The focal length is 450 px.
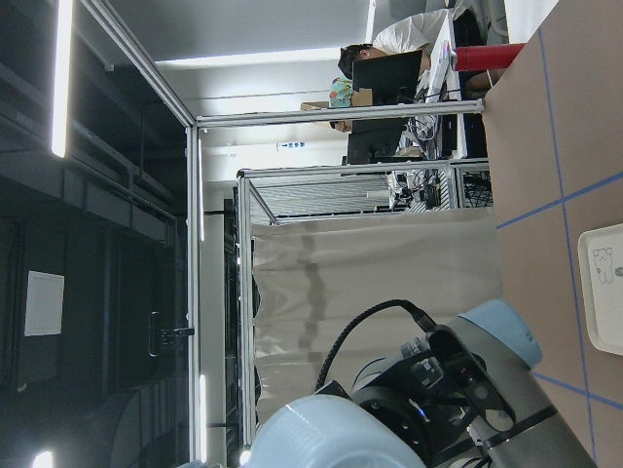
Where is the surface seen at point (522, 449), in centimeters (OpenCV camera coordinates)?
(16.8, 17.4, 36.0)

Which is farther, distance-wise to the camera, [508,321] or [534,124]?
[534,124]

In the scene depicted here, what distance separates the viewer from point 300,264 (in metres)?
1.968

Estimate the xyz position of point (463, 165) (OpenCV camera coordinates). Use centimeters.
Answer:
(67.2, -29.9, 200.1)

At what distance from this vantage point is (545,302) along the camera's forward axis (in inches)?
41.93

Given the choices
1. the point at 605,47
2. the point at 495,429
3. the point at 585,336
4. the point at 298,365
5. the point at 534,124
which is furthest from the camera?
the point at 298,365

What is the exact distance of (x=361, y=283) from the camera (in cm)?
194.3

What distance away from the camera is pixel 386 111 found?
1.404 m

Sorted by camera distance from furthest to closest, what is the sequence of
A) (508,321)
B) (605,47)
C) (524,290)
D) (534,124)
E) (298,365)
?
1. (298,365)
2. (524,290)
3. (534,124)
4. (605,47)
5. (508,321)

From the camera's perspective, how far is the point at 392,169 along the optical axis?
2.103 metres

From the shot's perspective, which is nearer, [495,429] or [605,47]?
[495,429]

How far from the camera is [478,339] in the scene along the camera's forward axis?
0.416 m

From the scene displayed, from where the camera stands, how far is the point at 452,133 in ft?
6.820

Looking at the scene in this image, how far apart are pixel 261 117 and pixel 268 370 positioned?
107.1cm

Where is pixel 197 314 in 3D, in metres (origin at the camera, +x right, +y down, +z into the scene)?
(-0.345, 0.244, 1.344)

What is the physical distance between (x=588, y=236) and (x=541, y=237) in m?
0.200

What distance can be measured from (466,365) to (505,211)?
1.006 metres

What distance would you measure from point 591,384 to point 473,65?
0.868 m

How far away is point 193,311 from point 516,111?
3.459 ft

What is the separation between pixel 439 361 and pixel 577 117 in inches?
28.77

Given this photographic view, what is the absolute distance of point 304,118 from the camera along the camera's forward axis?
1416 mm

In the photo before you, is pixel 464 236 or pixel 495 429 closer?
pixel 495 429

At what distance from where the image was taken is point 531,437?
14.19 inches
